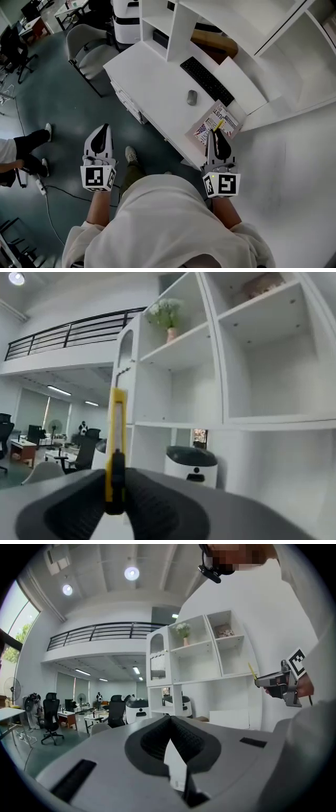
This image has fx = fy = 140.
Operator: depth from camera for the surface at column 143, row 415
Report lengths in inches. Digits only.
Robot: 27.6
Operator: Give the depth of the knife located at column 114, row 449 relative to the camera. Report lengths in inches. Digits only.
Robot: 4.3
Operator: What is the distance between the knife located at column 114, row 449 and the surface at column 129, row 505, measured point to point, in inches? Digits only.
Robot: 1.8
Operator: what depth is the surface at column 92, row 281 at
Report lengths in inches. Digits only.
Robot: 113.7
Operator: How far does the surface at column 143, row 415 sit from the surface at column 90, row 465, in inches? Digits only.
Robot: 56.7
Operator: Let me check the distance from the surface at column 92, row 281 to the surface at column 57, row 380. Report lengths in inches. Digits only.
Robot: 131.7
